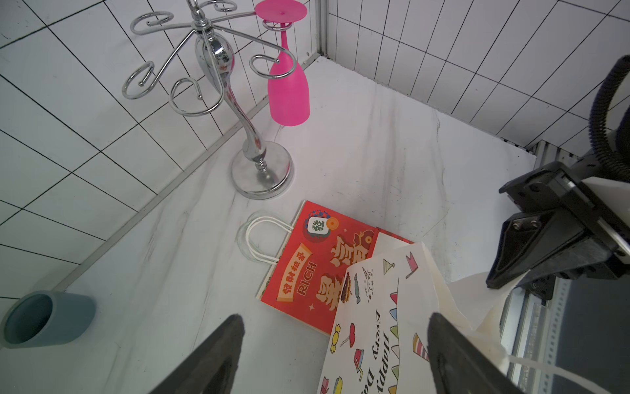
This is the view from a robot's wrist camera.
1. Which one is closer up, point (312, 317) or point (122, 231)?
point (312, 317)
2. What's the z-distance of point (449, 246) from the camera, in centimetres?
46.4 cm
3. How far apart are point (312, 317) and point (449, 246) in real space, point to point, in centimetres?
30.8 cm
4. what depth is point (285, 265) at
Report lengths in centimetres.
43.1 cm
5. How far does point (252, 274) lie from the point of view of this shot, in centimetres?
43.2 cm
6. depth from camera for point (157, 247)
Report lengths in centimetres.
45.1 cm
